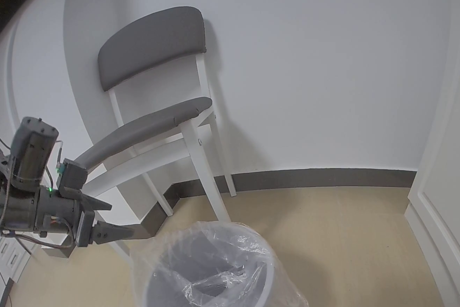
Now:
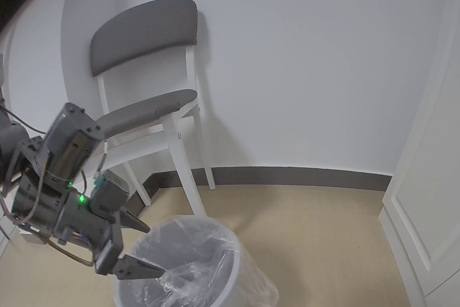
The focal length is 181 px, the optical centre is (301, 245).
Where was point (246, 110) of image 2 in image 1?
[263, 114]
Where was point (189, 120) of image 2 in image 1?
[206, 128]
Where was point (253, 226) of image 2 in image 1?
[278, 230]
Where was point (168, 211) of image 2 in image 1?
[190, 220]
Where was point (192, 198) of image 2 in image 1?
[216, 205]
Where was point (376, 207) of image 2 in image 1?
[402, 204]
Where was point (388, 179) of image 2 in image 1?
[413, 174]
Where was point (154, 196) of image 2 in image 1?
[175, 206]
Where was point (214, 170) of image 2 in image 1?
[234, 177]
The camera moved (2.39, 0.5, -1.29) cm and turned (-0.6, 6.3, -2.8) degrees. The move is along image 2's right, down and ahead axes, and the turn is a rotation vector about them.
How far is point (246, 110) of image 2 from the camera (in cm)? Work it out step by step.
In image 1: (263, 114)
Lens distortion: too large to triangulate
Estimated depth ≈ 56.3 cm
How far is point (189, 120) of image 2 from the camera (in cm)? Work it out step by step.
In image 1: (206, 128)
Lens distortion: too large to triangulate
Estimated depth ≈ 55.8 cm
